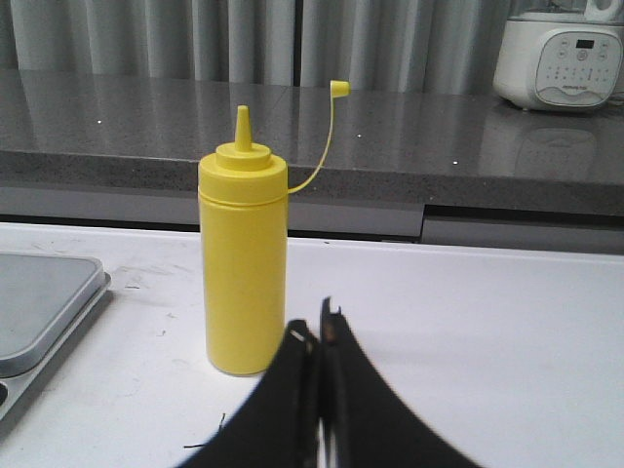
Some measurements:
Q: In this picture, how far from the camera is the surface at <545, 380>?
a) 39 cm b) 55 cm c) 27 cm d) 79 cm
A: a) 39 cm
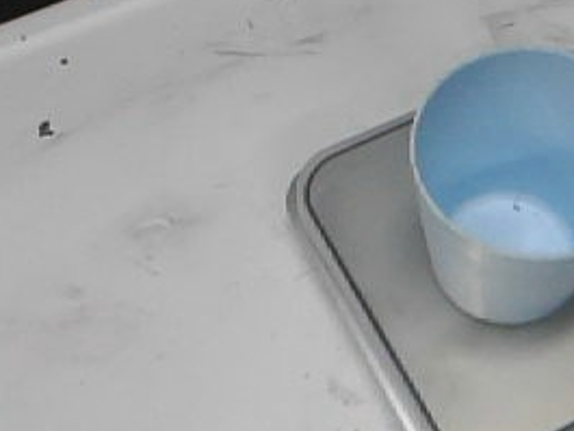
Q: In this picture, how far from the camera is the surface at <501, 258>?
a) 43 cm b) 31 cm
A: b) 31 cm
